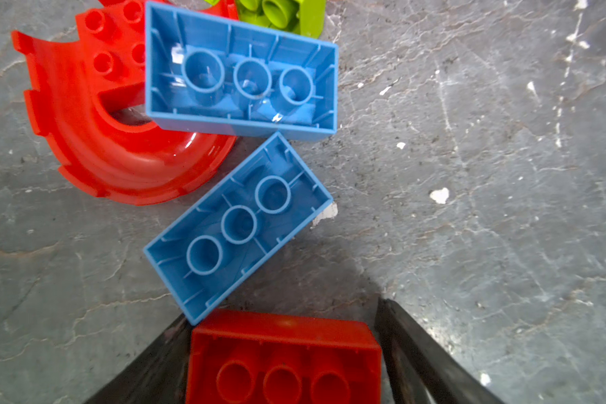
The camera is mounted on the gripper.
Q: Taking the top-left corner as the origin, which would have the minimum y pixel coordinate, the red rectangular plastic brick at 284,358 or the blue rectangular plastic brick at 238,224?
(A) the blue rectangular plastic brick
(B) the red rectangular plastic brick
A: (A)
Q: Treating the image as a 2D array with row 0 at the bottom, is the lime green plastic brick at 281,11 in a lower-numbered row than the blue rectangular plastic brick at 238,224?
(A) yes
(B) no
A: (B)
